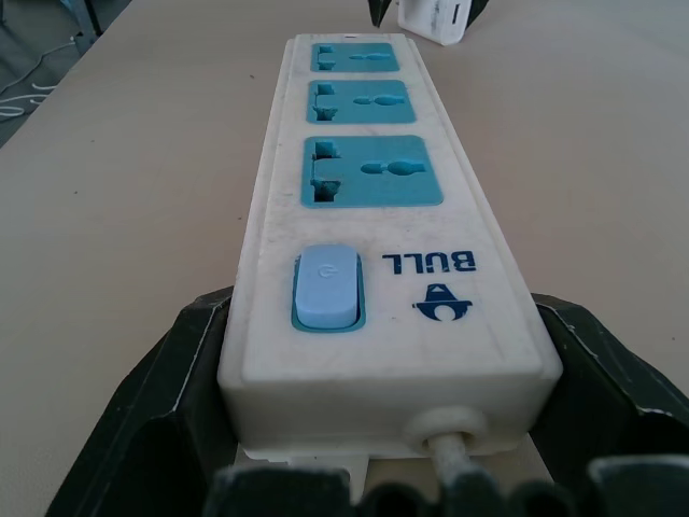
Question: How far away does the charger at (x=436, y=21) sit from the point where this was shot? Roughly is fine.
Answer: 0.27 m.

Question: In this picture, how far from the camera is the spot at pixel (x=177, y=322)? Roughly is fine.
Answer: 0.07 m.

Question: Find the depth of the spot at pixel (x=326, y=114). Roughly is fine.
Answer: 0.13 m.

